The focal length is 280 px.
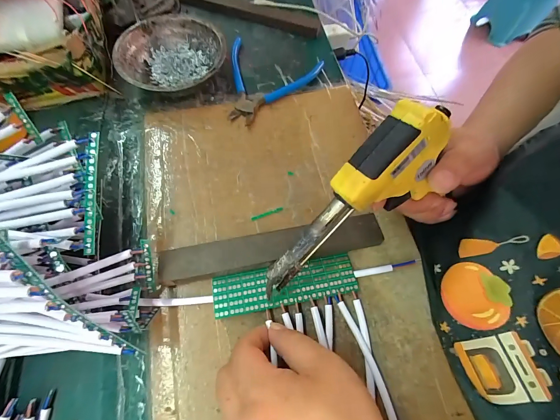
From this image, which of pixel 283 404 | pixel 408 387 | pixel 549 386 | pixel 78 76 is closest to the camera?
pixel 283 404

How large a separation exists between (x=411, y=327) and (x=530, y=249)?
0.111 metres

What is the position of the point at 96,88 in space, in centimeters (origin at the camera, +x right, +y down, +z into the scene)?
(-22.3, -14.8, 33.3)

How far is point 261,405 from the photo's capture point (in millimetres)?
158

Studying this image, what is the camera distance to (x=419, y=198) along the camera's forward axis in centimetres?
24.5

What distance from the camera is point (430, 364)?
24.3cm

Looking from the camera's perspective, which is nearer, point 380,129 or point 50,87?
point 380,129

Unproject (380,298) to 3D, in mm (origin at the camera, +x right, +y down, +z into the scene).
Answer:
(93, 82, 263)

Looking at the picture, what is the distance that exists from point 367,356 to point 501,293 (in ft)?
0.374

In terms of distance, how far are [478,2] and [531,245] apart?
262.3 centimetres

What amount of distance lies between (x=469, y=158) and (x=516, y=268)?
3.54 inches

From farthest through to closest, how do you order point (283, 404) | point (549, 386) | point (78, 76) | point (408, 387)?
point (78, 76) > point (408, 387) > point (549, 386) > point (283, 404)

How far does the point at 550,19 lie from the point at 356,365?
41.3cm

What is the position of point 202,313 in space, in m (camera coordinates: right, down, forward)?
(-0.069, 0.091, 0.251)

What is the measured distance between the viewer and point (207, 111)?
337 mm

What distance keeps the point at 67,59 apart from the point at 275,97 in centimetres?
22.9

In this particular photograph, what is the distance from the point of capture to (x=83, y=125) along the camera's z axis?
32.2cm

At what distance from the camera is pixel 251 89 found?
0.358 metres

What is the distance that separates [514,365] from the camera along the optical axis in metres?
0.208

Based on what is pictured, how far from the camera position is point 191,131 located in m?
0.324

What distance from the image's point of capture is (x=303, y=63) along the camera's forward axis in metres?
0.383

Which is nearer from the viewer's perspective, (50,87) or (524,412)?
(524,412)
